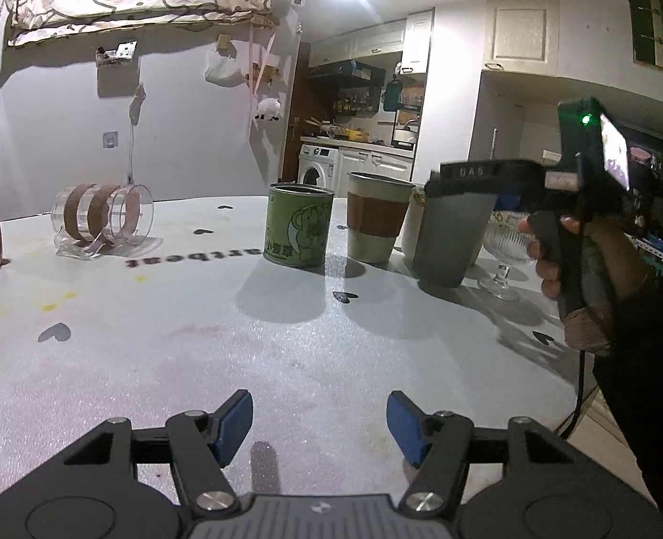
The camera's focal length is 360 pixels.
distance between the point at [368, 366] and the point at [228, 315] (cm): 11.6
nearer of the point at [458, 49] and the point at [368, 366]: point at [368, 366]
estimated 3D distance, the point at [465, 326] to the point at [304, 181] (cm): 310.4
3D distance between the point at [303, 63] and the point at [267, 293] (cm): 358.7
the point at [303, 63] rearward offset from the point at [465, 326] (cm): 287.4
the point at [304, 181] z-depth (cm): 326.1
